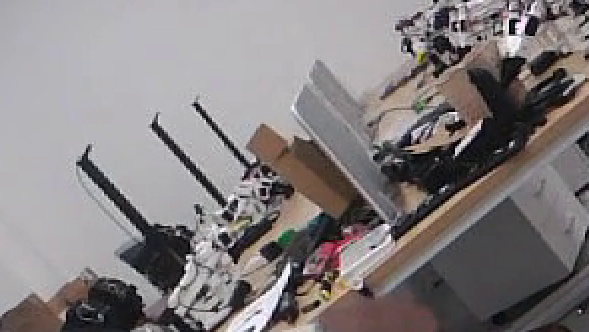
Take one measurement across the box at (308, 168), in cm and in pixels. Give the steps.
Physical span ≈ 28.2 cm
Endpoints: (257, 128), (351, 203)
Span in the image = sqrt((351 - 257)^2 + (203 - 128)^2) = 120 px
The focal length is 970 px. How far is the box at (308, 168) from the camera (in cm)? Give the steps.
Depth = focal length * physical span / span in the image = 970 * 28.2 / 120 = 227.9 cm
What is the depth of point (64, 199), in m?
5.293
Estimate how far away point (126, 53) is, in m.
5.025
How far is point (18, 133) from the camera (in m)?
5.214
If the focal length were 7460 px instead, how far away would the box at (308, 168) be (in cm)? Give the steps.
Depth = focal length * physical span / span in the image = 7460 * 28.2 / 120 = 1753.1 cm
